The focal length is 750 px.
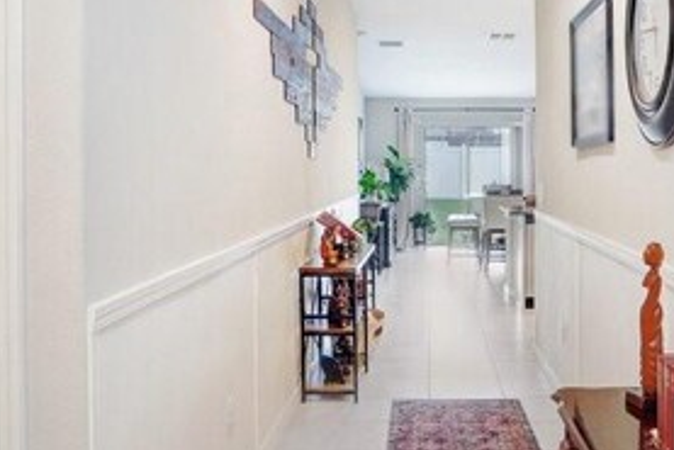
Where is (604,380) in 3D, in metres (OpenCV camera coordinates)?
(1.11, 0.63, 3.05)

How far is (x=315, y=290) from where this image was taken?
183 inches

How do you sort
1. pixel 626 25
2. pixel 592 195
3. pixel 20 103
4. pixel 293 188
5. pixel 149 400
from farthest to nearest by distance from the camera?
pixel 293 188 → pixel 592 195 → pixel 626 25 → pixel 149 400 → pixel 20 103

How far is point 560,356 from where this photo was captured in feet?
13.3

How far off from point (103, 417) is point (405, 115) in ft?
38.4

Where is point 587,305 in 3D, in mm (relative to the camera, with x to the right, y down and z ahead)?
(1153, 363, 3373)

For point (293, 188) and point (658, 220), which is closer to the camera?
point (658, 220)

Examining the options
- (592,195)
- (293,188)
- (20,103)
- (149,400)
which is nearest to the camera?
(20,103)

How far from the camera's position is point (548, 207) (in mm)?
4608

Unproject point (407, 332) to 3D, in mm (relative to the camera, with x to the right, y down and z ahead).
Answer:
(583, 833, 6018)

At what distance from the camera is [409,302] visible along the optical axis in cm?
737

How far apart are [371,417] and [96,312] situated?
2.50m

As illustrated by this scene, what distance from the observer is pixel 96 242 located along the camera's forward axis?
1733mm

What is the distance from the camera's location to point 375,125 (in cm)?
1328

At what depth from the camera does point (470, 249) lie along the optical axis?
12.4 meters

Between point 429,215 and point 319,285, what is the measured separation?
901 centimetres

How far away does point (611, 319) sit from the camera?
9.51ft

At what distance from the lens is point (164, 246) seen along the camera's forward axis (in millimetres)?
2136

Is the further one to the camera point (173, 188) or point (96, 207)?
point (173, 188)

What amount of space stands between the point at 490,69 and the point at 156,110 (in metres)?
8.38

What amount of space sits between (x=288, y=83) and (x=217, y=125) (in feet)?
4.31

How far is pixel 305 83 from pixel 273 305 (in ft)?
4.80

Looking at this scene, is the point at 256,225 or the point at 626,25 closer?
the point at 626,25
